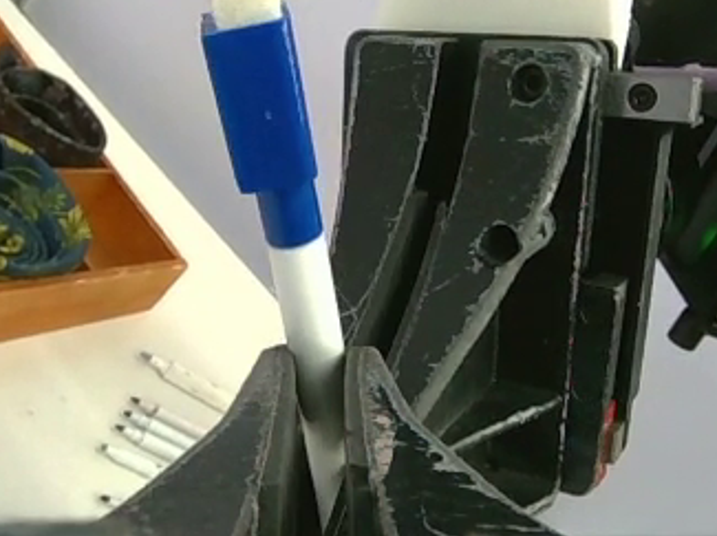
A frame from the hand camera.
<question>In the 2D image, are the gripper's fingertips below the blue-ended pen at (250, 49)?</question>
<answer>yes</answer>
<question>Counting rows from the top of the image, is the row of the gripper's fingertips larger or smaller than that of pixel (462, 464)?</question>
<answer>smaller</answer>
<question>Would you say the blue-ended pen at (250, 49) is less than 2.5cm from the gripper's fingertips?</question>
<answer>no</answer>
